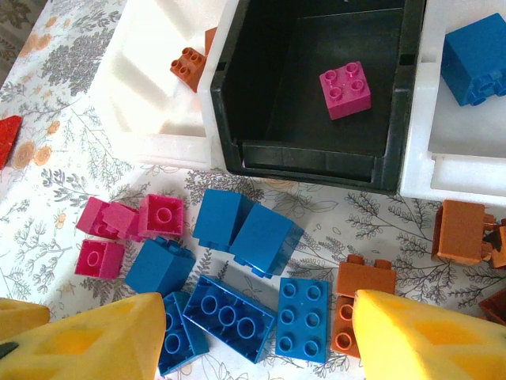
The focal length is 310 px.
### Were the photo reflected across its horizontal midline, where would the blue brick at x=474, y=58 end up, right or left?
Right

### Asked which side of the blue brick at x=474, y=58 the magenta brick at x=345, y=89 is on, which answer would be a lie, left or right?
Right

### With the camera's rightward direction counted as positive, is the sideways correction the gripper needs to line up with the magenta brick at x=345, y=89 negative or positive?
Positive

